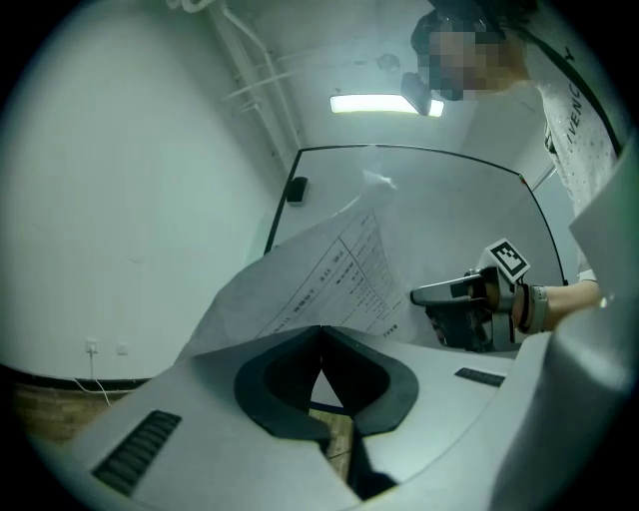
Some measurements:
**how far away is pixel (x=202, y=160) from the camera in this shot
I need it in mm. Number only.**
1165

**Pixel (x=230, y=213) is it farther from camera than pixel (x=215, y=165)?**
Yes.

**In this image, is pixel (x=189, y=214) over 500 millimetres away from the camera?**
Yes.

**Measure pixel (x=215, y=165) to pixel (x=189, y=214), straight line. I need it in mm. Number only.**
642

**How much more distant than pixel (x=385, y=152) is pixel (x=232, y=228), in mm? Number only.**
1190

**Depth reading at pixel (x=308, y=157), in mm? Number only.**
600

